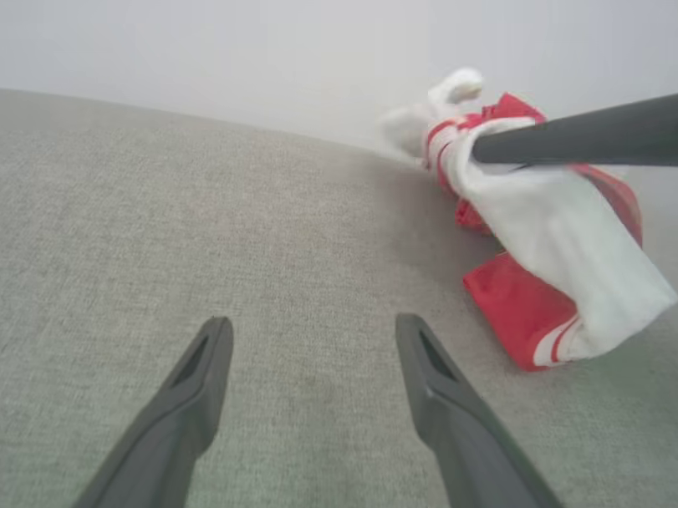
What's the camera depth reading for the point at (x=380, y=58)? In millimeters, please.
562 mm

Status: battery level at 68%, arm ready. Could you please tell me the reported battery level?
The battery level is 68%.

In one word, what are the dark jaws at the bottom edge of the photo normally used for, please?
Gripping

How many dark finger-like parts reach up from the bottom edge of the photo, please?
Two parts

Between the point at (x=170, y=344) and the point at (x=44, y=462), which is further from where the shot was taken?
the point at (x=170, y=344)

Determine the distance from the garment at (x=563, y=220) to the point at (x=380, y=58). In millimeters, please.
470 mm

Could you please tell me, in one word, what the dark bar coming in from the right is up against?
Cloth

